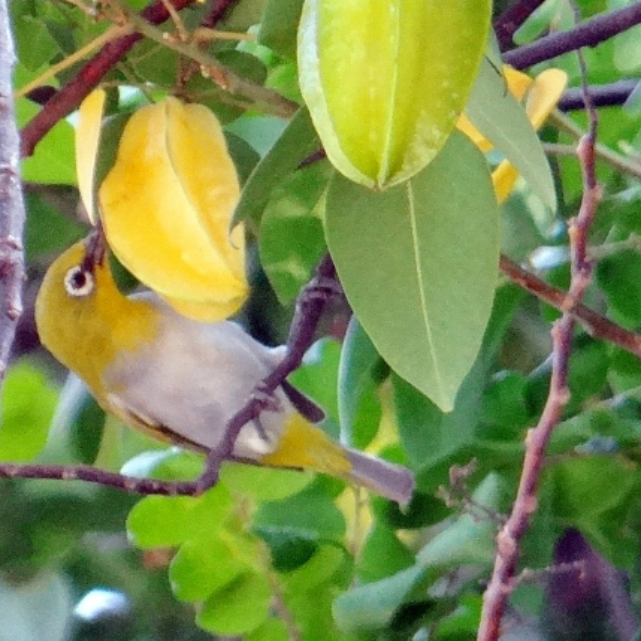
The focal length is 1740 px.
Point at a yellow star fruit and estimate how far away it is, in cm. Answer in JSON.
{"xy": [177, 208], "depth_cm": 41.9}
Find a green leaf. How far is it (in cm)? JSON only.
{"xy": [422, 265], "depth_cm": 37.8}
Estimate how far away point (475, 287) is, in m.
0.376
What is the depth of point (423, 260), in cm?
37.8
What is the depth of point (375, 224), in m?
0.381
